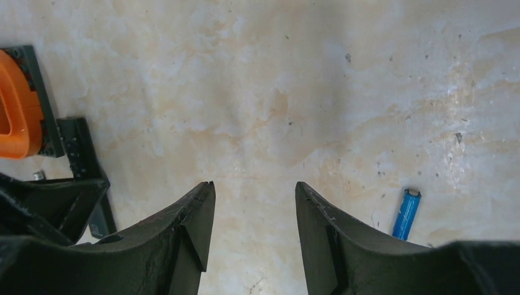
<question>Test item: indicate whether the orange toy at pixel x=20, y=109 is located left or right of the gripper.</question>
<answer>To reach the orange toy at pixel x=20, y=109, the hand has to go left.</answer>
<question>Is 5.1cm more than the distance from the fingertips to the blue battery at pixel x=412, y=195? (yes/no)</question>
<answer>No.</answer>
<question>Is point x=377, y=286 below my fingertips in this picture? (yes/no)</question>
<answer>Yes.</answer>
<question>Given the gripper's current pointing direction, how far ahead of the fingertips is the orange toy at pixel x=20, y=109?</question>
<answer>Along the gripper's pointing direction, the orange toy at pixel x=20, y=109 lies ahead of the fingertips by 13.7cm.</answer>
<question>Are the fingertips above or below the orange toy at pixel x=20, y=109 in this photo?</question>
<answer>In the photo, the fingertips are below the orange toy at pixel x=20, y=109.</answer>
